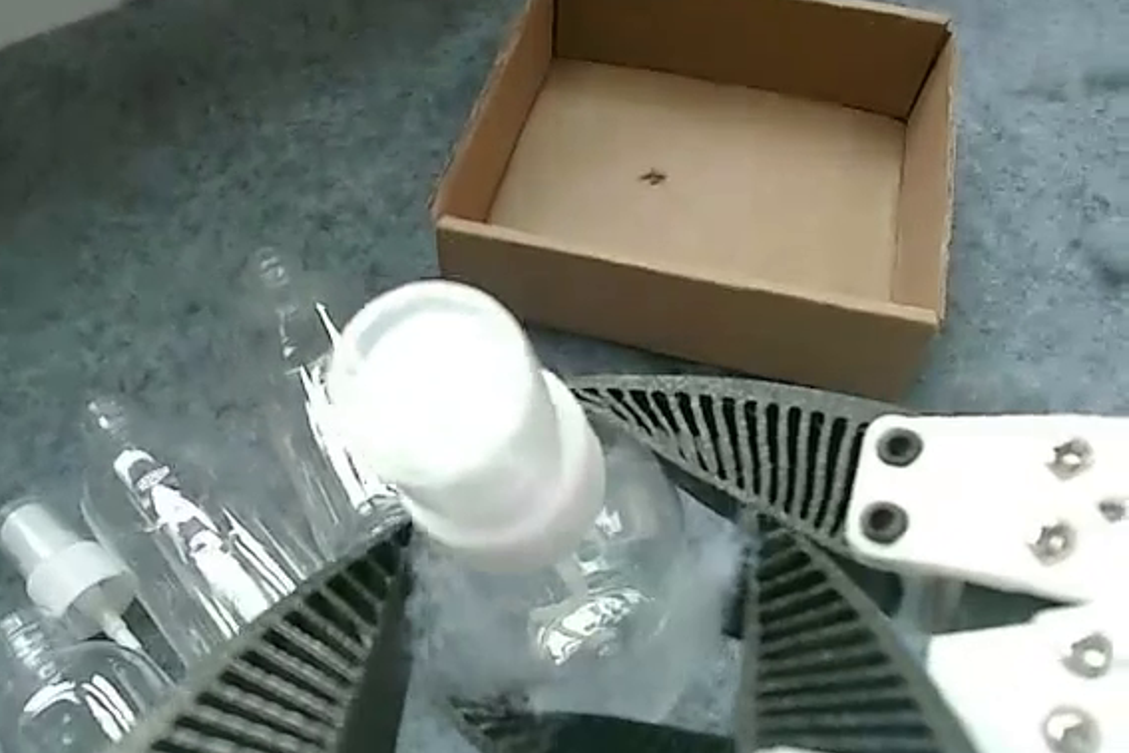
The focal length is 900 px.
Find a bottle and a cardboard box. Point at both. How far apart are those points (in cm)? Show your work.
Bottle: pixel (74, 698), depth ≈ 24.3 cm
Cardboard box: pixel (701, 166), depth ≈ 34.8 cm
Difference in the image plane ≈ 25.8 cm
Depth difference = 34.8 - 24.3 = 10.5 cm
Straight-line distance = √(difference in the image plane² + depth difference²) = √(25.8² + 10.5²) = 27.9 cm
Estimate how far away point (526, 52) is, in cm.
35.0
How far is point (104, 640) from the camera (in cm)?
25.1
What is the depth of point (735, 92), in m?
0.371
